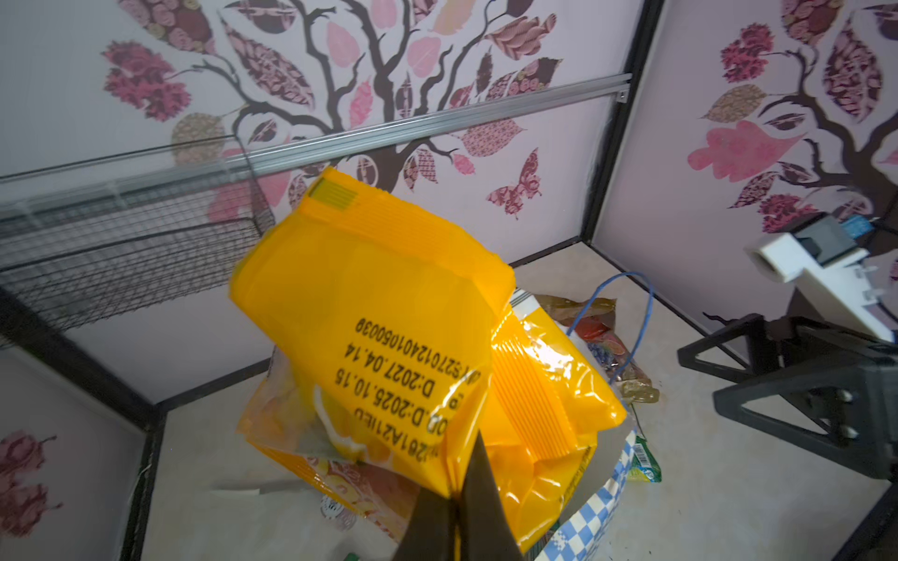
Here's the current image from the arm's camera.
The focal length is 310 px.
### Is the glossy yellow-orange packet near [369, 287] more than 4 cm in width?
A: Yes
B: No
A

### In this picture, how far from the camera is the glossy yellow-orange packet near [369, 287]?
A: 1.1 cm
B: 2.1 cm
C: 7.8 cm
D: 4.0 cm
C

